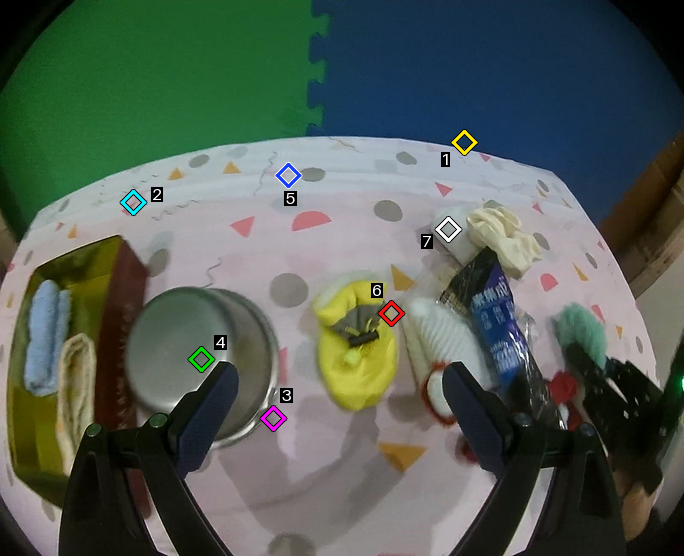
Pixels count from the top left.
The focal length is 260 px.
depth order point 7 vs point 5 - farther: Point 5.
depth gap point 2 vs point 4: 12.2 cm.
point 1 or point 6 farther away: Point 1.
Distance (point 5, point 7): 19.3 cm.
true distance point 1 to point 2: 52.8 cm.
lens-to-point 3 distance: 15.9 cm.
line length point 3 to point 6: 12.0 cm.
